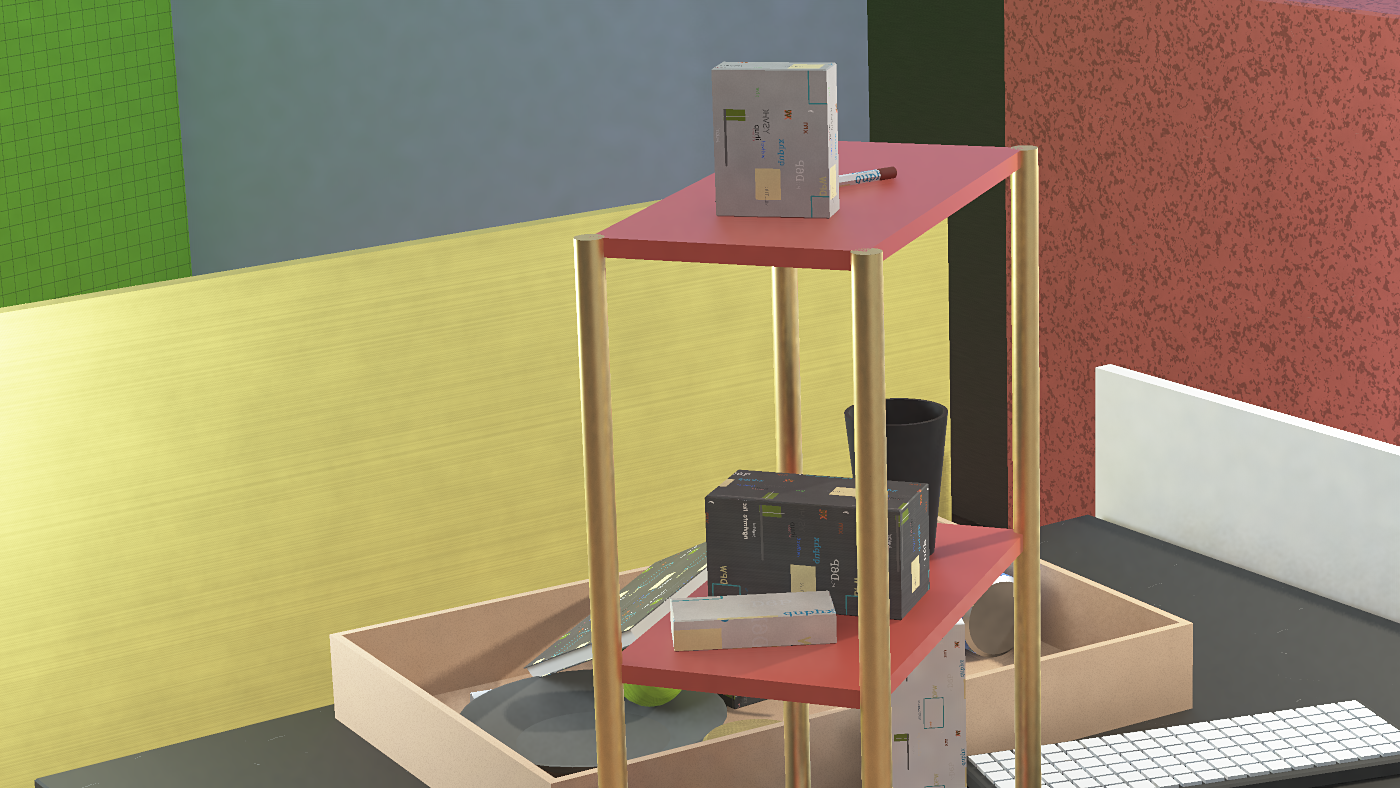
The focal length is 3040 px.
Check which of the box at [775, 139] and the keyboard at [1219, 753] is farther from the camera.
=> The keyboard.
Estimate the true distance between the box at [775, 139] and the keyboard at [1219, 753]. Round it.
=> 0.8 m.
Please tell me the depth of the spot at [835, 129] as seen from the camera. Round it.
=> 1.8 m.
